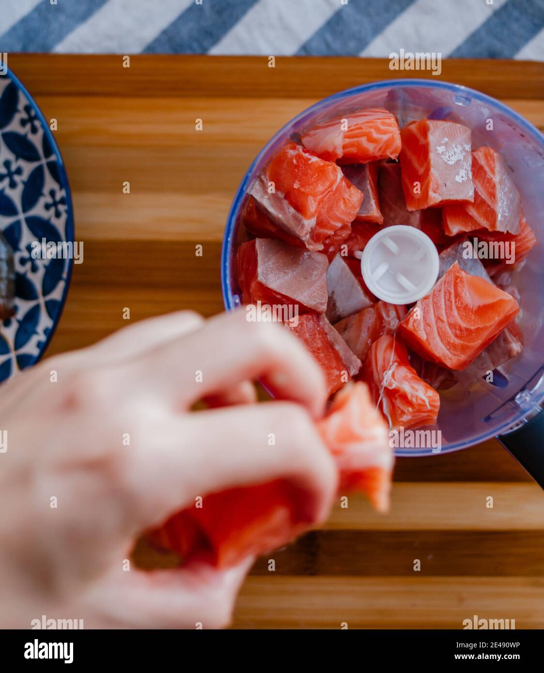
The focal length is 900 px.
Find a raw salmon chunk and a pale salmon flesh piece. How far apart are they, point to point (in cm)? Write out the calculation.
Raw salmon chunk: pixel (279, 497), depth ≈ 21.7 cm
Pale salmon flesh piece: pixel (359, 444), depth ≈ 22.2 cm
Offset across the image ≈ 2.3 cm
Depth offset = 22.2 - 21.7 = 0.5 cm
Total distance = √(offset across the image² + depth offset²) = √(2.3² + 0.5²) = 2.4 cm
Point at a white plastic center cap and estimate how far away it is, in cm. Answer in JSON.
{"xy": [400, 264], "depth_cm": 32.7}
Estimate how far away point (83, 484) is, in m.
0.197
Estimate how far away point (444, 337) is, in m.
0.304
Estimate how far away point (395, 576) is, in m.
0.333
